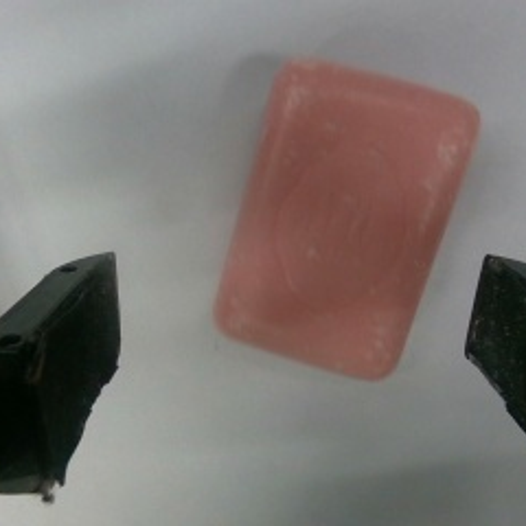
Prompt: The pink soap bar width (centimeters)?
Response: 5.0 centimeters

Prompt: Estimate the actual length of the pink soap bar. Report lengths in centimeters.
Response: 7.4 centimeters

